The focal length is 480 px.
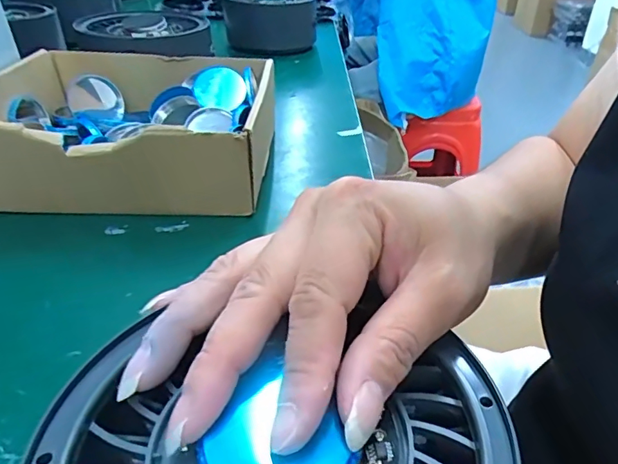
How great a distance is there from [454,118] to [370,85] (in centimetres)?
30.3

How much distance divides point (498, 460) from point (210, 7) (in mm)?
1012

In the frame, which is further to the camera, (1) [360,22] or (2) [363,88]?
(1) [360,22]

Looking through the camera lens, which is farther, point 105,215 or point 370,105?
point 370,105

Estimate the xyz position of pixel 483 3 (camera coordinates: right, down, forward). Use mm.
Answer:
(441, -573, 1175)

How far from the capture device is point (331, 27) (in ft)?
3.063

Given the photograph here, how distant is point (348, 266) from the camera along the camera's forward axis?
0.155m

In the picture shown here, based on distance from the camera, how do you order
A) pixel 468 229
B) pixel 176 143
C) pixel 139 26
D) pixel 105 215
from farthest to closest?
pixel 139 26, pixel 105 215, pixel 176 143, pixel 468 229

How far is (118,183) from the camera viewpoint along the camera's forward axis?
1.175 feet

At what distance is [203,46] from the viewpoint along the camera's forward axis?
1.902 feet

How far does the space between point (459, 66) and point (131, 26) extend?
2.908 ft

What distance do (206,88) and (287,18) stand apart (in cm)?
34.4

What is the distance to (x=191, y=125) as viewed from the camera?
16.14 inches

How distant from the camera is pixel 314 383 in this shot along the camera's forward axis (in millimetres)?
141

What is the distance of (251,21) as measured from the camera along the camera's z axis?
0.704m

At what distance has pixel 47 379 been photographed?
252 millimetres

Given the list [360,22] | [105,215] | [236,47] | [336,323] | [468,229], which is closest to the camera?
[336,323]

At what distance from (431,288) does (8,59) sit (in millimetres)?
450

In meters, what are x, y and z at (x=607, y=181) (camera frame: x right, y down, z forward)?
(0.140, -0.024, 0.212)

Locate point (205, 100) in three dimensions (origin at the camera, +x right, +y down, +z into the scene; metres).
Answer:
(-0.090, -0.117, 0.446)

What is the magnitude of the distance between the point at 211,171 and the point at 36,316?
0.135 m

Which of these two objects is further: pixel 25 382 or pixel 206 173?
pixel 206 173

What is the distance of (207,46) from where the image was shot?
1.919ft
